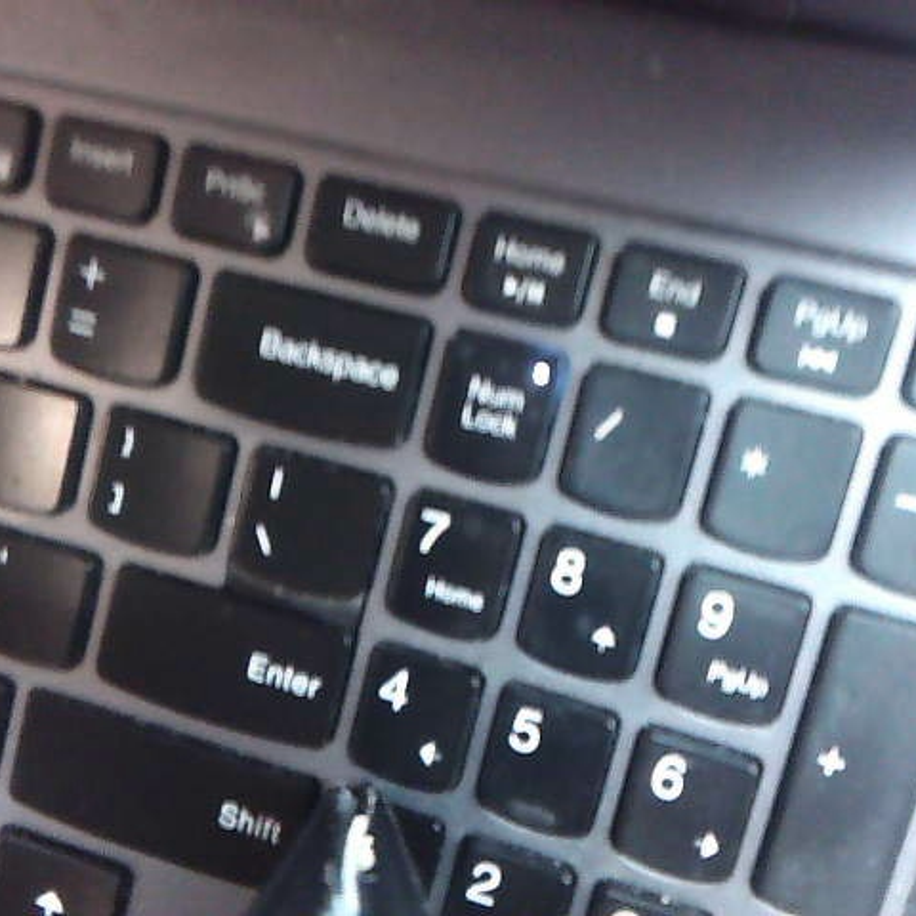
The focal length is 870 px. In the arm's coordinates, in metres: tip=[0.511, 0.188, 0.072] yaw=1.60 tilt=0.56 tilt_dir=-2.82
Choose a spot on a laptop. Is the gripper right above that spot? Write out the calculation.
Laptop: pixel (485, 411)
Going straight down, the gripper lands at: (366, 768)
Gap right in the picture ≈ 0.013 m
Gap up in the picture ≈ 0.043 m
Picture right, in the arm's axes = (cos(yaw), sin(yaw)) = (cos(1.60), sin(1.60)) = (-0.029, 1.000)
Picture up, in the arm's axes = (-sin(yaw), cos(yaw)) = (-1.000, -0.029)
Move = gap right * picture right + gap up * picture up = 0.013 * (-0.029, 1.000) + 0.043 * (-1.000, -0.029) = (-0.043, 0.012) m
New position = tip + move = (0.511, 0.188) + (-0.043, 0.012) = (0.468, 0.200) m
Length of the move = sqrt((-0.043)^2 + 0.012^2) = 0.045 m
Lined up (within 0.02 m)? 0.045 >= 0.02, so no
